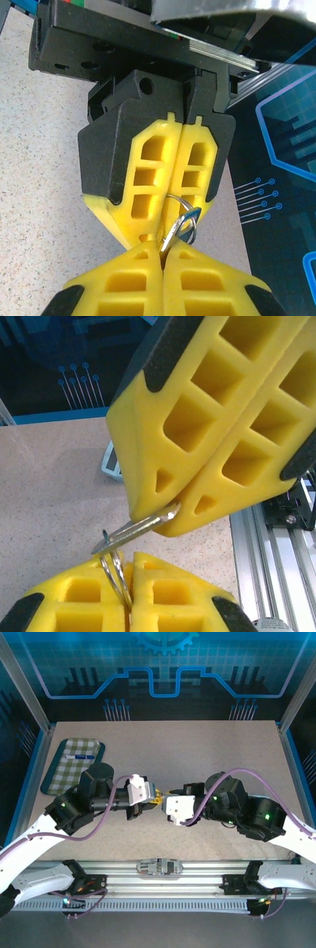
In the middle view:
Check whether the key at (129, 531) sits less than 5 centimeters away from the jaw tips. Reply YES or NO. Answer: YES
